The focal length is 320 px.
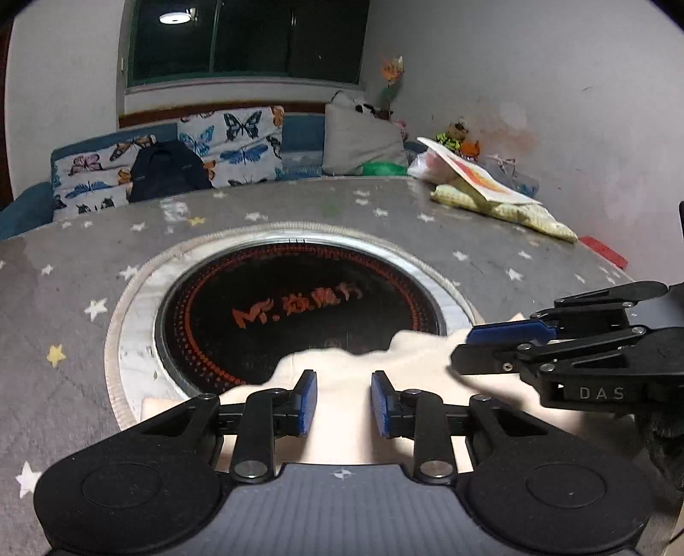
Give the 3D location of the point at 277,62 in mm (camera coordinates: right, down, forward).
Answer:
(-558, -1966, 2048)

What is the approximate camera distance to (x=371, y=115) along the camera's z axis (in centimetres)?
192.6

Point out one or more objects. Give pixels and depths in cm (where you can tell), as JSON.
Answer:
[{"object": "table", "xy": [64, 300]}, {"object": "butterfly-patterned sofa", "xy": [194, 134], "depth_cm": 137.7}, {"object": "round black hob", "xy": [299, 313], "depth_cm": 25.5}, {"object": "cream garment", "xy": [342, 423], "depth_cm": 15.5}]

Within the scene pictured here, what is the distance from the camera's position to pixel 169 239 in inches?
12.91

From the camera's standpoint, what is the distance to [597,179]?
3.776 feet

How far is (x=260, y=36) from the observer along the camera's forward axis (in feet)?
6.030

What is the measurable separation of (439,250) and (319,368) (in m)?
0.244

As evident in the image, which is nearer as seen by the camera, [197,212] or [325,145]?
[197,212]

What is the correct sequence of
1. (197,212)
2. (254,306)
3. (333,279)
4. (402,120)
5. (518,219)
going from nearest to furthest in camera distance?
(254,306)
(333,279)
(197,212)
(518,219)
(402,120)

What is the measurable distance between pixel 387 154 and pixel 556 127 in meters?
1.093

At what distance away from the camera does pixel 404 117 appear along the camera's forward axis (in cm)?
217.5

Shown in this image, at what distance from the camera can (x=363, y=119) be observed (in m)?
1.864

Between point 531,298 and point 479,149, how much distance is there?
184.0 cm

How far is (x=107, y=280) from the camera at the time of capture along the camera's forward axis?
250 mm

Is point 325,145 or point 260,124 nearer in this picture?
point 260,124

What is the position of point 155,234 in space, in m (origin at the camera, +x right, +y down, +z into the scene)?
(-0.231, -0.081, 0.334)

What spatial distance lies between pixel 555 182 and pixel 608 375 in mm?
1784

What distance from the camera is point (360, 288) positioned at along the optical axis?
29.3 cm
